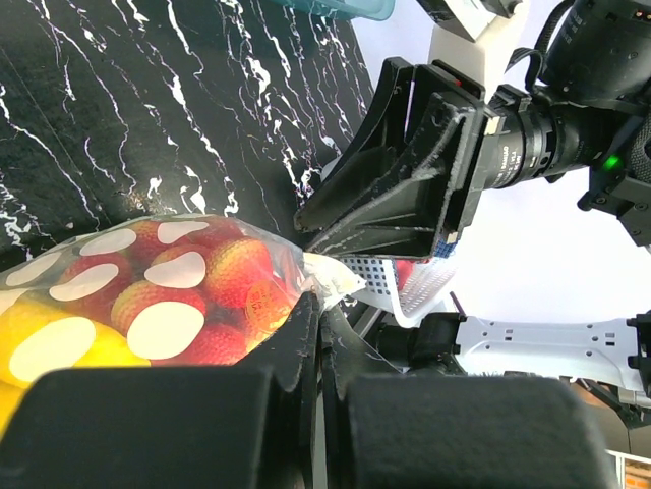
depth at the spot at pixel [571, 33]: 21.0cm
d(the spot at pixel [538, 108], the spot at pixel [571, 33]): 4.2cm
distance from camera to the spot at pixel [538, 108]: 24.0cm
